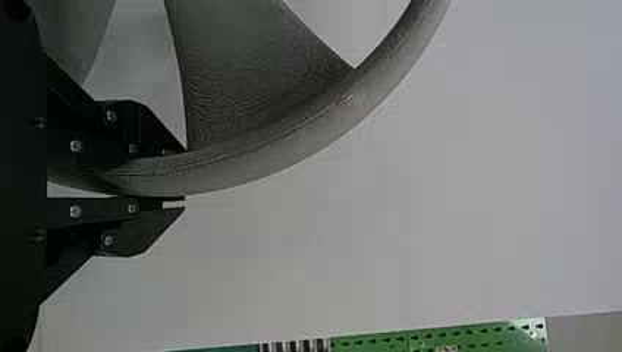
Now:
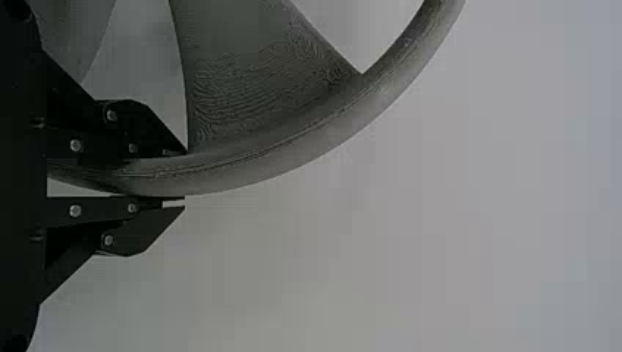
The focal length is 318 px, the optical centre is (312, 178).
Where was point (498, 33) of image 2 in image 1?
[452, 68]
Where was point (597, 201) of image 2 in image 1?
[511, 213]
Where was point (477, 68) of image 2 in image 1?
[432, 96]
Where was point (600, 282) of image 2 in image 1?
[504, 275]
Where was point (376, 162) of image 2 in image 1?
[341, 166]
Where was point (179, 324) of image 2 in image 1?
[172, 283]
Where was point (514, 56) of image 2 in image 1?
[462, 89]
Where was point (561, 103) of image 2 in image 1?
[494, 132]
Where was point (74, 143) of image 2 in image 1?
on the gripper
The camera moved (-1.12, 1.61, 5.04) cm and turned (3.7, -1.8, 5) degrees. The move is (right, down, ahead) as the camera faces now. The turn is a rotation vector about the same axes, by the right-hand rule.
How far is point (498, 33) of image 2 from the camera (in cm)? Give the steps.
In image 1: (452, 68)
Lens distortion: small
Without the rotation = (452, 68) rotated by (-3.7, 1.8, -5) degrees = (452, 77)
Parallax in x = 452 - 498 = -46 px
Pixels from centre = 452 - 312 = 140 px
Depth = (focal length * move right - pixels from centre * move ahead) / parallax = (318 * (-1.12) - 140 * 5.04) / (-46) = (-356.16 - 705.6) / (-46) = -1061.76 / (-46) = 23.1 cm
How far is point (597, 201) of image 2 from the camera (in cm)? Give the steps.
In image 1: (511, 213)
Lens distortion: small
Without the rotation = (511, 213) rotated by (-3.7, 1.8, -5) degrees = (530, 216)
Parallax in x = 530 - 597 = -67 px
Pixels from centre = 530 - 312 = 218 px
Depth = (focal length * move right - pixels from centre * move ahead) / parallax = (318 * (-1.12) - 218 * 5.04) / (-67) = (-356.16 - 1098.72) / (-67) = -1454.88 / (-67) = 21.7 cm
